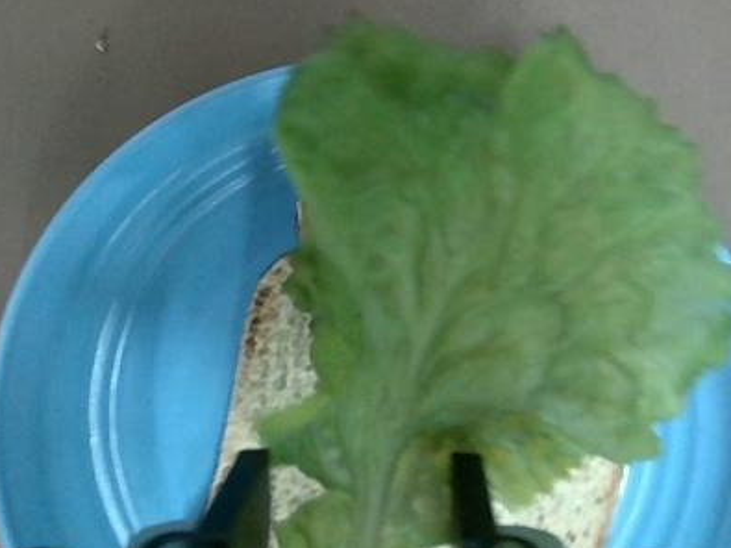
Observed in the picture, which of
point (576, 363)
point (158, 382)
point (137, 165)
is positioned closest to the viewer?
point (576, 363)

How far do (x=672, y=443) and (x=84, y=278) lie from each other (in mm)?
158

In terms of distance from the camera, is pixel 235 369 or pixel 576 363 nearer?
pixel 576 363

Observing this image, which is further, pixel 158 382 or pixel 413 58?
pixel 158 382

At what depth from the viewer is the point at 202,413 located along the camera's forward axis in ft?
0.663

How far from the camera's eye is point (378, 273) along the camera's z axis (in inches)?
5.71

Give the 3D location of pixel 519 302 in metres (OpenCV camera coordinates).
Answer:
(0.031, 0.006, 0.145)

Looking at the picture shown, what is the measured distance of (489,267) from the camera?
14.5 cm

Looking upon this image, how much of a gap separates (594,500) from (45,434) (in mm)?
141

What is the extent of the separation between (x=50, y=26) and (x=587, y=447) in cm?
17.2

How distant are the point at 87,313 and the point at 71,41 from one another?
0.239 ft

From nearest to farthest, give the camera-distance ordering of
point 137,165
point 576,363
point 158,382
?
point 576,363 → point 137,165 → point 158,382

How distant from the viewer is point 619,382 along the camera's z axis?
0.482 feet

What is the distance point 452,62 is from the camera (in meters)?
0.163

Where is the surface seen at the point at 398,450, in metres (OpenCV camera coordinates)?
(0.007, 0.035, 0.143)

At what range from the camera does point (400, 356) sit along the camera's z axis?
0.144 m

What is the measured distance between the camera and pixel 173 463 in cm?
20.6

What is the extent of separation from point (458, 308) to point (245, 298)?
2.88 inches

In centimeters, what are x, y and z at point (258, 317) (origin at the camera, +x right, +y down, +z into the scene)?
(-2.6, 1.0, 17.9)

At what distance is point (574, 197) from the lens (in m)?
0.149

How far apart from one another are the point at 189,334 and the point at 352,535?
0.079 metres

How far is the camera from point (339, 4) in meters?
0.186
